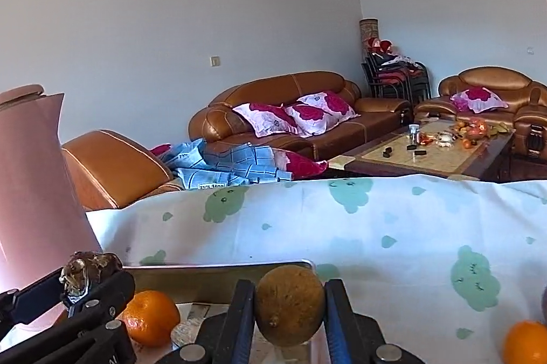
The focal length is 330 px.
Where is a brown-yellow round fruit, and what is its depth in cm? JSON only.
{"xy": [291, 307], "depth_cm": 10.8}
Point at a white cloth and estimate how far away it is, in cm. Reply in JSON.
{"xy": [417, 221], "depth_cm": 29.3}
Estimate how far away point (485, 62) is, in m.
3.238
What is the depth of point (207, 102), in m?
2.721
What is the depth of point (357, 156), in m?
1.689
